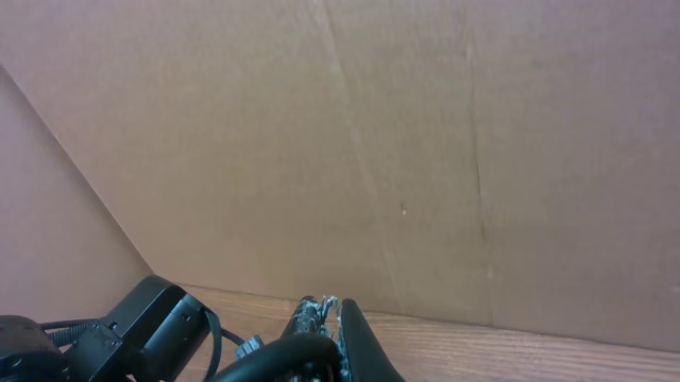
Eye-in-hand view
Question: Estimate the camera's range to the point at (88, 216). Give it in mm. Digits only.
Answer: 837

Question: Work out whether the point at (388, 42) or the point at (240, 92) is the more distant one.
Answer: point at (240, 92)

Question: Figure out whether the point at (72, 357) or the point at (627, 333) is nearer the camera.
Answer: point at (72, 357)

